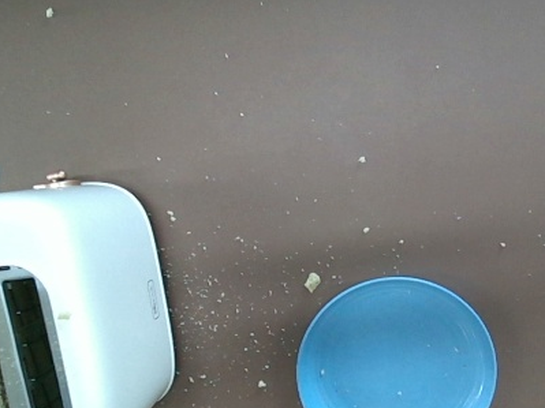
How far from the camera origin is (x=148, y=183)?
0.549 meters

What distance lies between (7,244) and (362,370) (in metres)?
0.336

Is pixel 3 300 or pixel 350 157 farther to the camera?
pixel 350 157

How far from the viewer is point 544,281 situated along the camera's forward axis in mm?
497

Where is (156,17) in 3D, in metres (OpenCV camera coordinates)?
(-0.108, -0.177, 0.535)

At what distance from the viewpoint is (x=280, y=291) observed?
21.18 inches

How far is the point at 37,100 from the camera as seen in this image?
0.559 metres

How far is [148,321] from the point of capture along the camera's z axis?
0.496m

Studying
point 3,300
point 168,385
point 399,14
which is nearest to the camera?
point 3,300

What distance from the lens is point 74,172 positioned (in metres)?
0.560

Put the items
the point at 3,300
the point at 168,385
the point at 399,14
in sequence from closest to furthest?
the point at 3,300 < the point at 399,14 < the point at 168,385

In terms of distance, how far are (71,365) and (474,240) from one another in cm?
37.1

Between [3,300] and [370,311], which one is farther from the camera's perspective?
[370,311]

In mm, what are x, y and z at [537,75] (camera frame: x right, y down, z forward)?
(252, -123, 485)

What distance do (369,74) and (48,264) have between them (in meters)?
0.322

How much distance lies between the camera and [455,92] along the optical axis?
1.633 ft

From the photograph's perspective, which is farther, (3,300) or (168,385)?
(168,385)

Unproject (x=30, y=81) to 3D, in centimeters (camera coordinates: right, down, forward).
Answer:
(-23.3, -11.8, 55.8)

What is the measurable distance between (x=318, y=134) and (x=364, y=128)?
0.044 m

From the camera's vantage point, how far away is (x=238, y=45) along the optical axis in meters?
0.526

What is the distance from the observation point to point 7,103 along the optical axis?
0.564 meters

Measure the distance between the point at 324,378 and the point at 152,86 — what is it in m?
0.337

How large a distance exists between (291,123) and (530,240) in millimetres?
263
